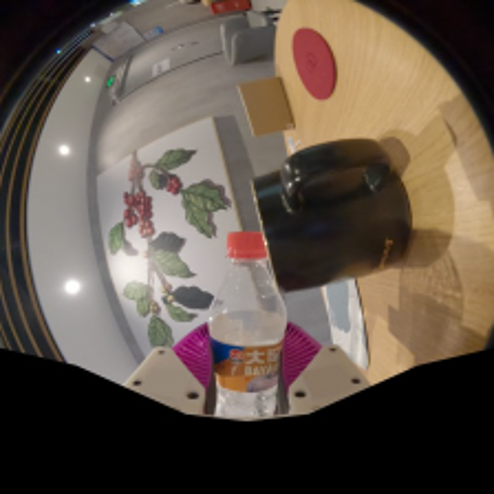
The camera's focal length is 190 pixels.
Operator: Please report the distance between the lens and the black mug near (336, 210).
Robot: 0.099 m.
